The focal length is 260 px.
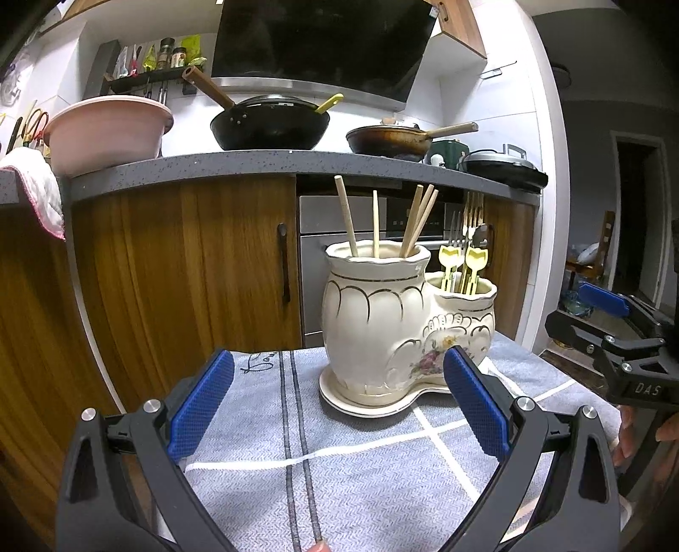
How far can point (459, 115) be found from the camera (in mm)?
1120

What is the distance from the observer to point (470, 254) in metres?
0.253

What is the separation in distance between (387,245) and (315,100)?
1040 mm

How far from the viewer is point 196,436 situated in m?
0.068

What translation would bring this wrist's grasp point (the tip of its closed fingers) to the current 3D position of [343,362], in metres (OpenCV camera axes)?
(0.006, 0.033, 0.073)

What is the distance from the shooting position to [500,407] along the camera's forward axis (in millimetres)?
61

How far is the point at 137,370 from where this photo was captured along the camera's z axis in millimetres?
409

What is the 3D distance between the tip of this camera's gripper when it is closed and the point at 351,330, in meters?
0.058

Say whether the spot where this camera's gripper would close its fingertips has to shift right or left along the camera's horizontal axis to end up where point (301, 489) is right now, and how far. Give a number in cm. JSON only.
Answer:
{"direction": "left", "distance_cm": 2.5}

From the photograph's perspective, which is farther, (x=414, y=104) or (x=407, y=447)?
(x=414, y=104)

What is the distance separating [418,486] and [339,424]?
0.095 meters

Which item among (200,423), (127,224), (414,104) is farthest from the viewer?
(414,104)

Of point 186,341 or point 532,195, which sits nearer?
point 186,341

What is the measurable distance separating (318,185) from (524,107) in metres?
1.084

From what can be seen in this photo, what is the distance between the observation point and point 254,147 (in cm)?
61.5

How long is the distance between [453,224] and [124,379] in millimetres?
907

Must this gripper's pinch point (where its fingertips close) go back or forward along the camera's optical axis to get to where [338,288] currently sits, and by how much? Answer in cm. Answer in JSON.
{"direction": "forward", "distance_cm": 6.5}

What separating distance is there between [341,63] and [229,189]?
34.33 inches

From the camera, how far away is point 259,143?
0.605 m

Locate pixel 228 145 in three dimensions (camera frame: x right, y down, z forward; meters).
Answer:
(-0.303, -0.370, 0.618)

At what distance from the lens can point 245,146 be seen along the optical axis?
610 millimetres

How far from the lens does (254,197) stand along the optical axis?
441 millimetres

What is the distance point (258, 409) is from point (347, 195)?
1.447 feet

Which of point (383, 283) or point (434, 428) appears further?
point (434, 428)

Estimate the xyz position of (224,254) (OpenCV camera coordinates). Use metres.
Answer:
(-0.203, -0.044, 0.442)

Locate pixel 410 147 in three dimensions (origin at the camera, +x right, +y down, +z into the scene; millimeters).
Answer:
(248, -438, 772)

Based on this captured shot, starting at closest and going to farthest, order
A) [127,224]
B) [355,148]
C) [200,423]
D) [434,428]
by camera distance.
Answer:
[200,423] < [434,428] < [127,224] < [355,148]
